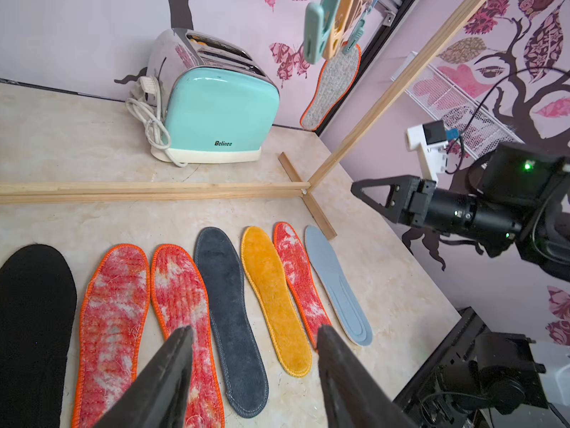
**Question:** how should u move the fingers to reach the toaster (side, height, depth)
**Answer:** 0.058 metres to the left, 0.056 metres up and 0.404 metres forward

